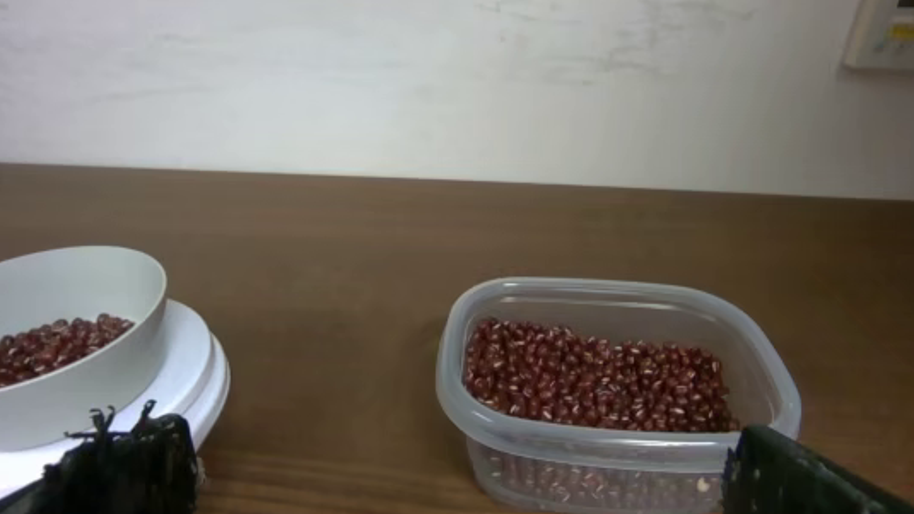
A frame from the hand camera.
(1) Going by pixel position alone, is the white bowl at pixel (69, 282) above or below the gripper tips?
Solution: The white bowl at pixel (69, 282) appears above the gripper tips in the photo.
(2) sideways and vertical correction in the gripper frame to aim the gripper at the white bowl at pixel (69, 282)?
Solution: Move the gripper 23.3 centimetres left and 8.1 centimetres down.
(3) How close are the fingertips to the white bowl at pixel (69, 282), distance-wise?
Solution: It measures 32.3 centimetres.
